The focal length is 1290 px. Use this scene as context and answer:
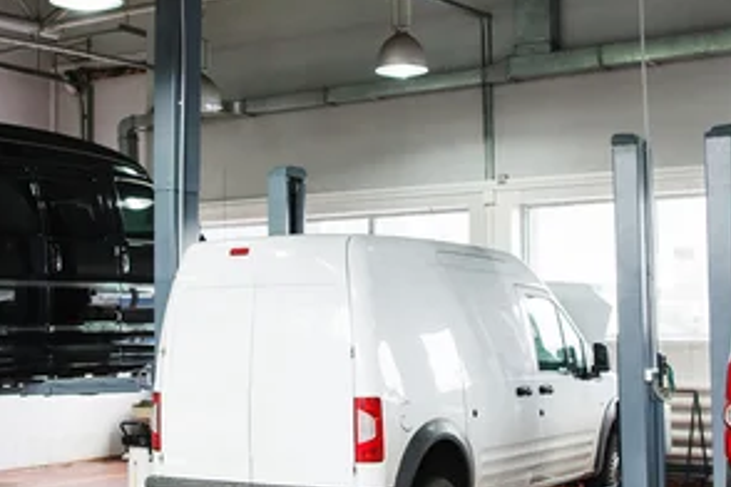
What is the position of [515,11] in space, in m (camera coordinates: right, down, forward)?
(1.70, -2.63, 14.54)

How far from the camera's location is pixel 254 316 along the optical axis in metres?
7.23

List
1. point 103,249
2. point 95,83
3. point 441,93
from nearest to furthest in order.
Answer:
point 103,249
point 441,93
point 95,83

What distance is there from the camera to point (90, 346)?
32.3ft

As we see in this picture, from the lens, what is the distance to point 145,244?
1035 centimetres

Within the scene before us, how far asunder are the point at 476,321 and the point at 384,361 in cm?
119

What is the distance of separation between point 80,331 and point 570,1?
7211 mm

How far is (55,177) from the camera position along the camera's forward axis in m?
9.66

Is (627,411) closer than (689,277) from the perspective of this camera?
Yes

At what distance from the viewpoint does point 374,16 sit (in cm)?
1600

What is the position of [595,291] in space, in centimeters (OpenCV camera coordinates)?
(215, 45, 1204)

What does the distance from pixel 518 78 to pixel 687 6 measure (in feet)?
6.52

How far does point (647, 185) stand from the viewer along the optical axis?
8.45m

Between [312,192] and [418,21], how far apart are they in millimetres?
2574

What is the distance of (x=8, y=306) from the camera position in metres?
9.25

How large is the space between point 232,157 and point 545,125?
468cm

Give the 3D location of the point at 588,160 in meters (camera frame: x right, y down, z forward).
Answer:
(2.44, -0.92, 14.16)

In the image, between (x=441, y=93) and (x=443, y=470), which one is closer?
(x=443, y=470)

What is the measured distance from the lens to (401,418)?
7.06m

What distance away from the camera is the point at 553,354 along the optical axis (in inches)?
352

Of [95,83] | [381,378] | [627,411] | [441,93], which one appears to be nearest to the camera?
[381,378]

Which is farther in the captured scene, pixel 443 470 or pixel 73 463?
pixel 73 463

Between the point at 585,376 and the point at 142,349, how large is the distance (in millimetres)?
3521
